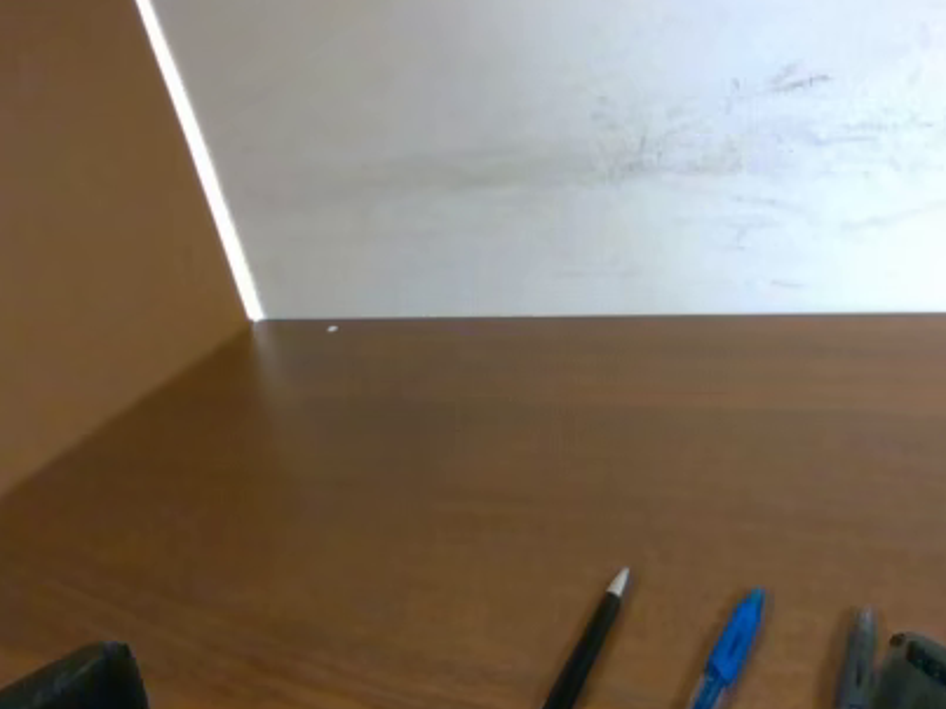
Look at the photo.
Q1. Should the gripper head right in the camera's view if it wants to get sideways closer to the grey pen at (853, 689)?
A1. Yes.

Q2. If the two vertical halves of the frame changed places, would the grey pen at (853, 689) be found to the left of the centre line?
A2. Yes.

